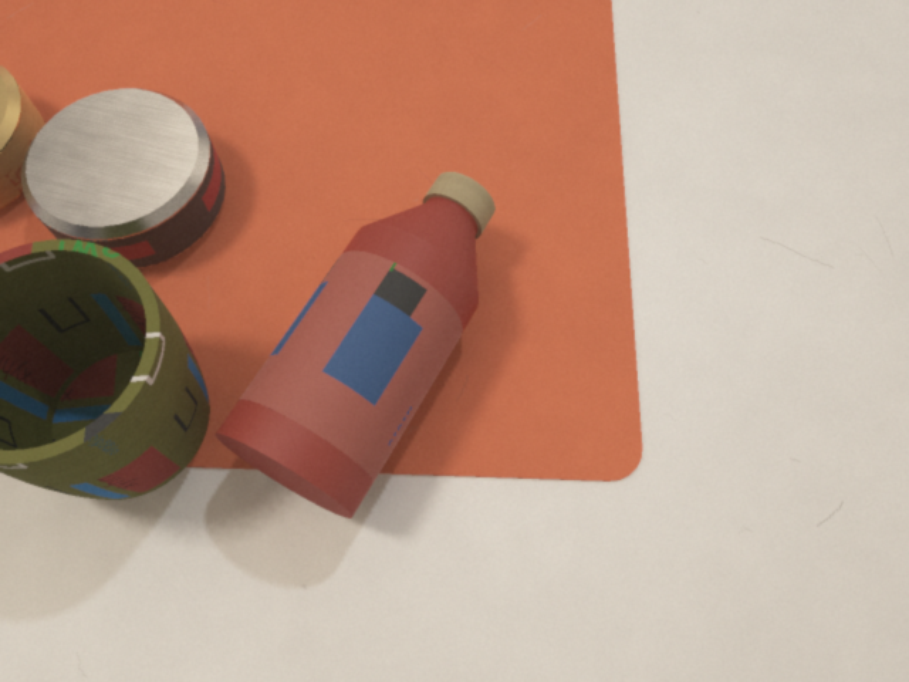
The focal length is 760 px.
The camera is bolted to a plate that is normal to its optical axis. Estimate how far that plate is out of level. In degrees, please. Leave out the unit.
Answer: 24
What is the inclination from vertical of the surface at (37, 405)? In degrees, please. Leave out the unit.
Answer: 9
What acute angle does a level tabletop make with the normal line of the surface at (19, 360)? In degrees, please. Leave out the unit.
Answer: 5
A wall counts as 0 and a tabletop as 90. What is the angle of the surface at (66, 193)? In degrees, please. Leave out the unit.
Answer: 90
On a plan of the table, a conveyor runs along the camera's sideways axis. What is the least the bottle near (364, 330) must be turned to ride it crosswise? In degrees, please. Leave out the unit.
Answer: 29
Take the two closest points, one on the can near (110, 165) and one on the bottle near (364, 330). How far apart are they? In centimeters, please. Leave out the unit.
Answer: 7.7
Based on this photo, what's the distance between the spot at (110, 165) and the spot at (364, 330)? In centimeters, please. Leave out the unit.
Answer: 15.6
